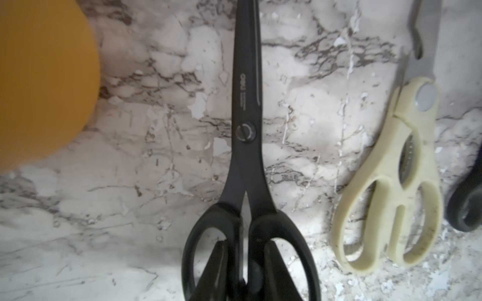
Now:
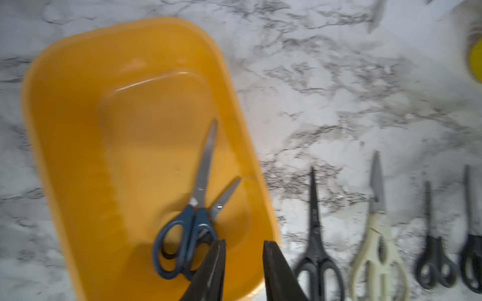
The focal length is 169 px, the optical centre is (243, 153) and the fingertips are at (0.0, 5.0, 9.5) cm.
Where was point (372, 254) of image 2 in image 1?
[389, 169]
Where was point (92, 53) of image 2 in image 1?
out of view
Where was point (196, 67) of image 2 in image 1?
out of view
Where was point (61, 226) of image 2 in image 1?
out of view
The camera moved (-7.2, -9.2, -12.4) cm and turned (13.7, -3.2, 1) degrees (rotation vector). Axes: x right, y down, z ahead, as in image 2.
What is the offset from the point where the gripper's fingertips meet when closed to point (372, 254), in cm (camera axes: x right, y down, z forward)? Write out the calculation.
Same point in image 1: (389, 169)
Lens distortion: small, but non-square pixels can throw off triangulation
Estimated depth ~ 21.8 cm
Right of the camera ~ 16.7 cm
Down from the camera ~ 12.3 cm
From the fingertips = (right, down, depth) - fingertips = (16.7, 12.3, 21.8) - (0.0, 5.0, 9.5) = (16.7, 7.3, 12.3) cm
Between the fingers? no
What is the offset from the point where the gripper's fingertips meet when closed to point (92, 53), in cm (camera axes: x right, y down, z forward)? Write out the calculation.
Same point in image 1: out of view, so can't triangulate
Estimated depth ~ 16.3 cm
Right of the camera ~ -14.6 cm
Down from the camera ~ -9.1 cm
From the fingertips = (right, down, depth) - fingertips = (-14.6, -9.1, 16.3) - (0.0, 5.0, 9.5) = (-14.6, -14.1, 6.8) cm
Between the fingers? no
